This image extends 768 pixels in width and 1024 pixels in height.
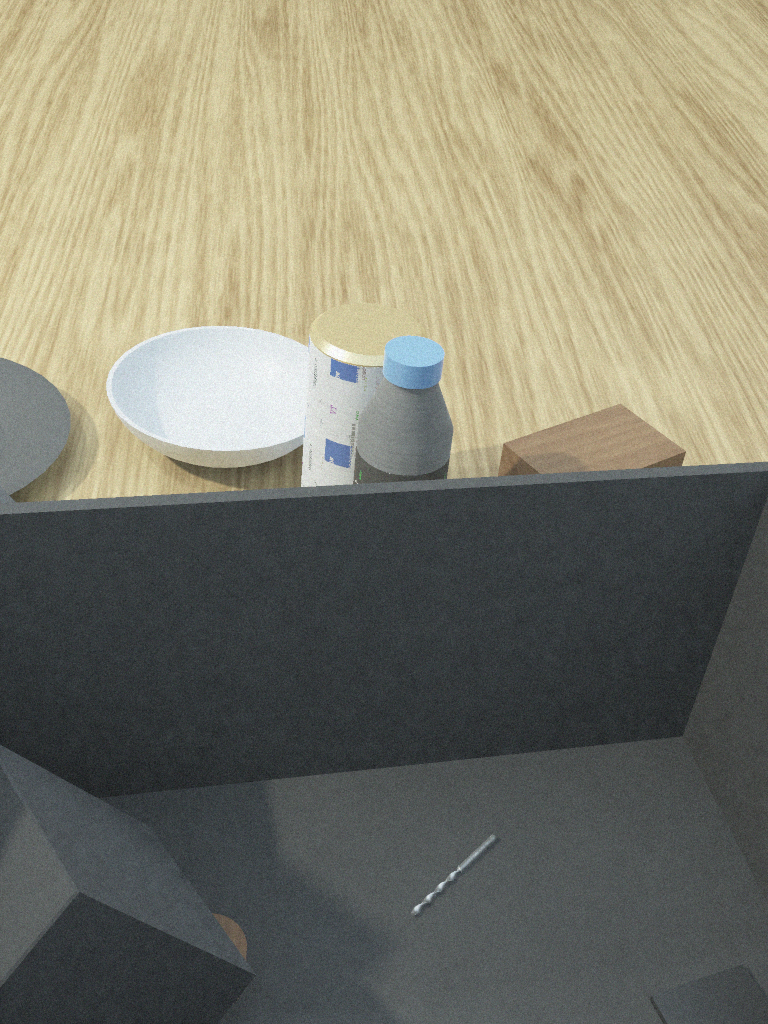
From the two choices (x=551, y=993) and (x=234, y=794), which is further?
(x=234, y=794)

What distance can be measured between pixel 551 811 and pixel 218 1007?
0.685ft

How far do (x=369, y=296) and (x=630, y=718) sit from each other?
0.469m

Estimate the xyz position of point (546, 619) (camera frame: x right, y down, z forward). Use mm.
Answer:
(72, 48, 534)

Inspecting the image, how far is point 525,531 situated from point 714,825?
0.182 meters

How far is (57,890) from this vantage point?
0.361 m

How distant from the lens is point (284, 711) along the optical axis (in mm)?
537

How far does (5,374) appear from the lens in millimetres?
793

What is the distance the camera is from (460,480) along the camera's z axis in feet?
1.578

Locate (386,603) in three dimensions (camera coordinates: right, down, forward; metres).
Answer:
(0.001, 0.039, 0.508)

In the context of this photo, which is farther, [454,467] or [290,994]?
[454,467]

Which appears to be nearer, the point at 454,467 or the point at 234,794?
the point at 234,794

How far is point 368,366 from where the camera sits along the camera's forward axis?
64.3 cm

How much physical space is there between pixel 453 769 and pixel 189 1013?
20.9 cm

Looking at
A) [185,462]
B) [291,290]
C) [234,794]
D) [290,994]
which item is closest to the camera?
[290,994]

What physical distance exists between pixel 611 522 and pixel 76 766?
0.842 feet

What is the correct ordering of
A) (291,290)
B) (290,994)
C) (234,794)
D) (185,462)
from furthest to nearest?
(291,290) → (185,462) → (234,794) → (290,994)

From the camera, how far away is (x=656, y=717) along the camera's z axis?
594 millimetres

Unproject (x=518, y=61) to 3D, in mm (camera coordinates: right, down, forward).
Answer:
(161, -539, 1442)

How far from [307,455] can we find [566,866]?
0.922 feet

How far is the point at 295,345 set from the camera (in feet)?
2.659

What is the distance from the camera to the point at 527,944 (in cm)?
50.8

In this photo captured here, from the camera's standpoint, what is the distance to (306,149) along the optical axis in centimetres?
117.4
